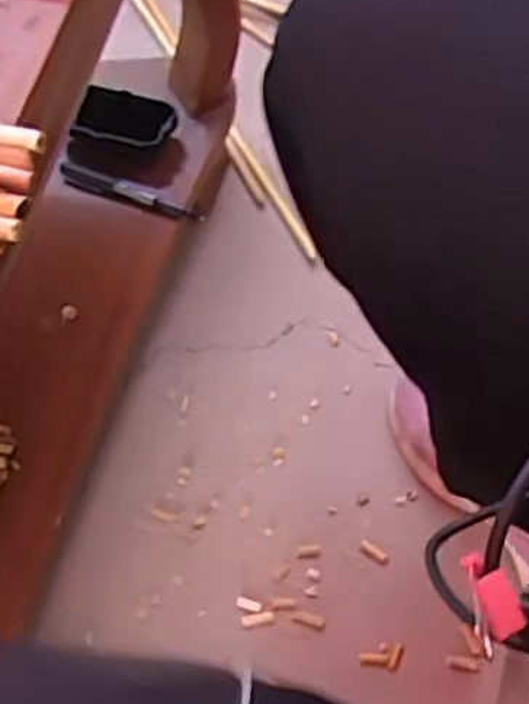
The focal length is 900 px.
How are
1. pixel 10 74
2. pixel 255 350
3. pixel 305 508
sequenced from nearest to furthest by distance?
pixel 10 74, pixel 305 508, pixel 255 350

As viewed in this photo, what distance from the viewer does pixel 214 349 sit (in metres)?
0.793

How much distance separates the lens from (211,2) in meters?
0.744

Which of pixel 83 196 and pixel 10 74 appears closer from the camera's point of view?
pixel 10 74

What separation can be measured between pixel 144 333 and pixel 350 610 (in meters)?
0.286

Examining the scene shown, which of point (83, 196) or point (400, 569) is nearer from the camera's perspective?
point (400, 569)

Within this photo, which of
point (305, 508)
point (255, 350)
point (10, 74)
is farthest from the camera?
point (255, 350)

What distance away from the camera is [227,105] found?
32.73 inches

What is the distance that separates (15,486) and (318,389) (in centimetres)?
26.6

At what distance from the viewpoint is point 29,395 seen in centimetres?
69.7

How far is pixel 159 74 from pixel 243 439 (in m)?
0.353

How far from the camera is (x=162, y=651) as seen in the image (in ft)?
2.155

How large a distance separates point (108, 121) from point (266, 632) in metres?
0.466

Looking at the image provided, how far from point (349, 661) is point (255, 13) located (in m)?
0.710

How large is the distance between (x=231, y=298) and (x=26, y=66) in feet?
1.194

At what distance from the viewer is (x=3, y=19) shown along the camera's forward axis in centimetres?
45.9

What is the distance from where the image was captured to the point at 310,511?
713mm

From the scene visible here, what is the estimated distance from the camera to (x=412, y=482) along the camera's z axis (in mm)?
716

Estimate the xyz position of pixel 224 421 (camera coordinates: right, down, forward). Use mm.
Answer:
(-34, 60, 758)

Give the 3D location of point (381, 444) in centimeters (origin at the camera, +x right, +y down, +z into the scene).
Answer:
(9.6, 7.7, 73.9)

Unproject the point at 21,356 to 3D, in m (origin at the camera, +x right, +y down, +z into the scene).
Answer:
(-0.190, 0.004, 0.696)

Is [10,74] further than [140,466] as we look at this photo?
No

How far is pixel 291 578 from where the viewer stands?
0.685 m
